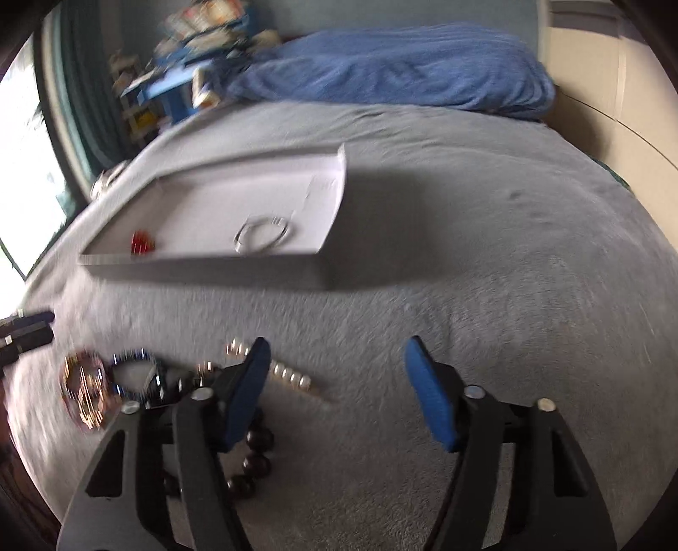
From the camera, how far is point [358, 228]? Reply in plain English. -> Seen from the camera, point [358, 228] lies at a depth of 22.6 cm.
Which one is deeper in the image, point [218, 107] or point [243, 267]? Reply in plain English. -> When point [243, 267] and point [218, 107] are compared by camera distance, the farther is point [218, 107].
quick q: point [139, 176] under 64 cm from the cam? (yes/no) -> yes
From where the camera stands, is point [147, 171] or point [275, 457] closer? Reply in plain English. -> Point [147, 171] and point [275, 457] differ in depth, and the closer of them is point [275, 457].
how far away is point [492, 337] from the camera in this shot
Reply in plain English. -> Point [492, 337] is at a depth of 14.2 cm.
Distance of point [492, 337] relative to point [275, 457]? Reply in plain English. -> The distance of point [275, 457] from point [492, 337] is about 14.5 cm.
Point [139, 176] from point [358, 228], distance? Reply in plain English. -> Point [358, 228] lies at a distance from point [139, 176] of about 51.7 cm.
